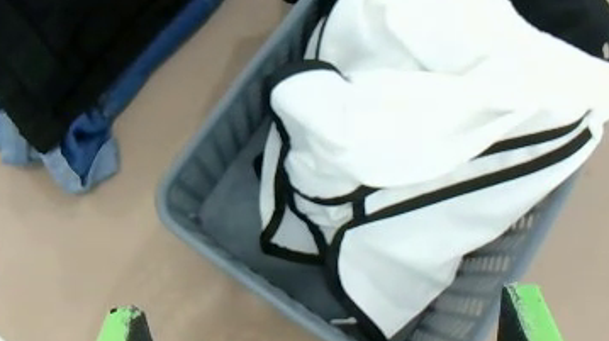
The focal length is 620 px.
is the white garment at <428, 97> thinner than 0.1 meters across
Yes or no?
no
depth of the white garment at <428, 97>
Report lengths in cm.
38.2 centimeters
